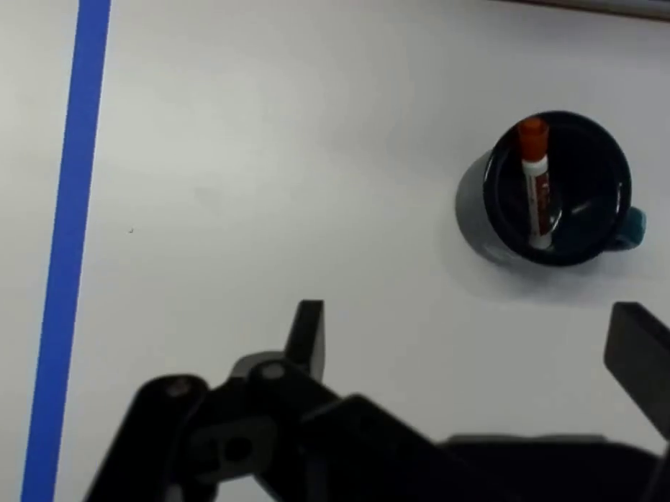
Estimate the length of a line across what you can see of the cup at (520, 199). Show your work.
Actual span ≈ 12.4 cm
Edge pixels: (457, 217), (628, 169)
Span in pixels = √((628 - 457)² + (217 - 169)²) = 178 px
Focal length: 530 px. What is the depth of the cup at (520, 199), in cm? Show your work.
Depth = focal length · actual span / span in pixels = 530 · 12.4 / 178 = 36.9 cm
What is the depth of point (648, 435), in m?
0.448
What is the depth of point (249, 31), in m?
0.427
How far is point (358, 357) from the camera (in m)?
0.427
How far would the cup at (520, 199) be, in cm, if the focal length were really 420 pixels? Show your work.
Depth = focal length · actual span / span in pixels = 420 · 12.4 / 178 = 29.3 cm
